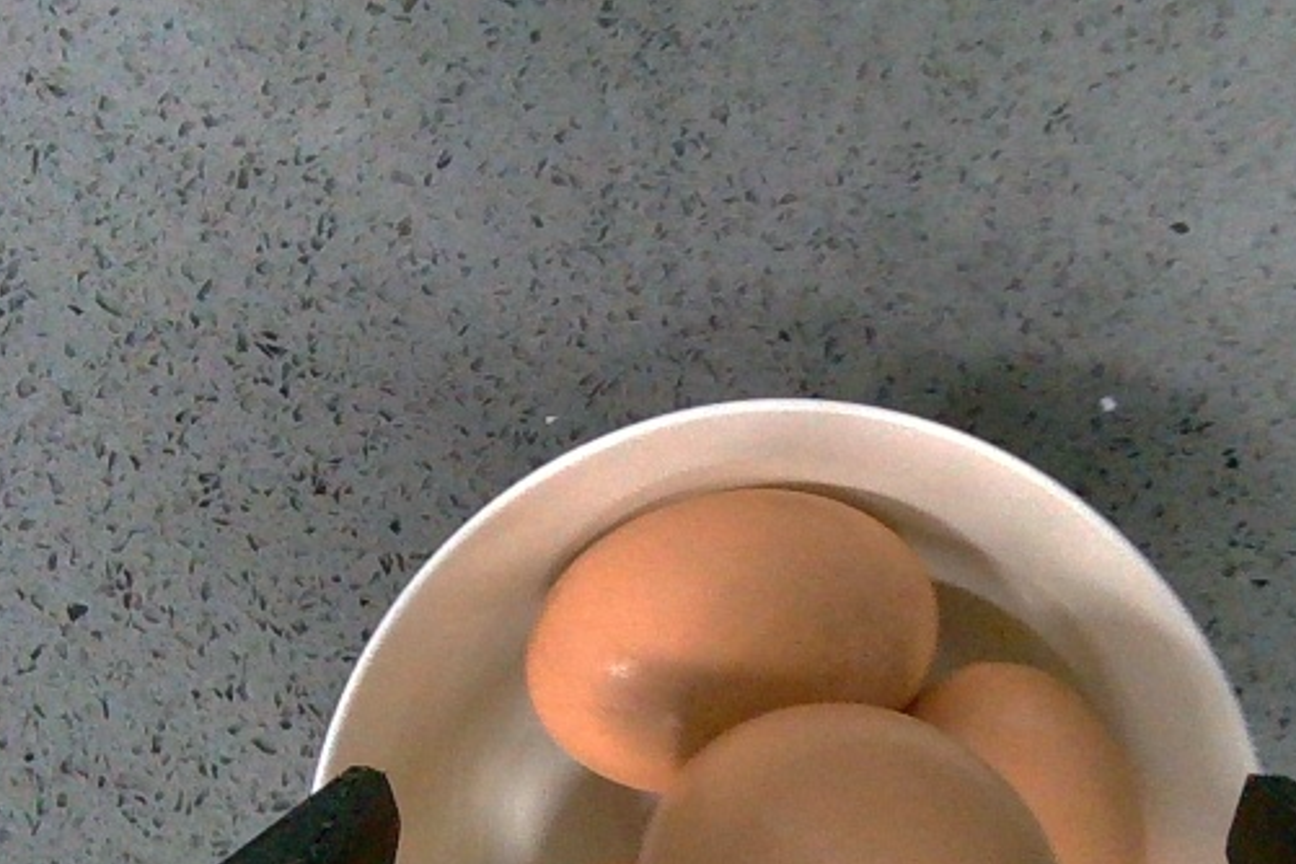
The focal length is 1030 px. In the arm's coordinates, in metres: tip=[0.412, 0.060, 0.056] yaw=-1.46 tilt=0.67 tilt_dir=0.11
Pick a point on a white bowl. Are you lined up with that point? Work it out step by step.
White bowl: pixel (1048, 585)
Spot straight below the gripper: (793, 802)
Offset right in the image ≈ 0.037 m
Offset up in the image ≈ 0.026 m
Image right, in the arm's axes = (cos(yaw), sin(yaw)) = (cos(-1.46), sin(-1.46)) = (0.111, -0.994)
Image up, in the arm's axes = (-sin(yaw), cos(yaw)) = (0.994, 0.111)
Move = offset right · image right + offset up · image up = 0.037 · (0.111, -0.994) + 0.026 · (0.994, 0.111) = (0.030, -0.034) m
Goal = tip + move = (0.412, 0.060) + (0.030, -0.034) = (0.442, 0.026) m
Distance to move = √(0.030² + (-0.034)²) = 0.045 m
Lined up (within 0.02 m)? 0.045 ≥ 0.02, so no
